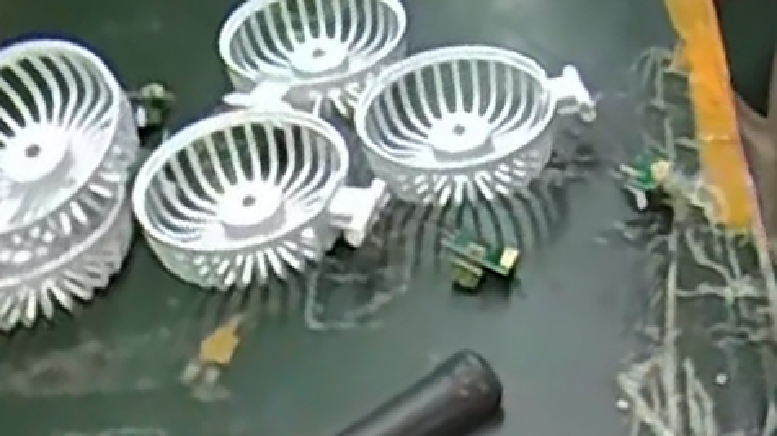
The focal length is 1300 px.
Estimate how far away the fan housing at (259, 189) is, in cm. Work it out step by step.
Edge pixels: (132, 199), (389, 199)
Actual size ≈ 11.3 cm
Apparent size = 389 - 132 = 257 px
Distance = focal length × actual size / apparent size = 1300 × 11.3 / 257 = 57.2 cm
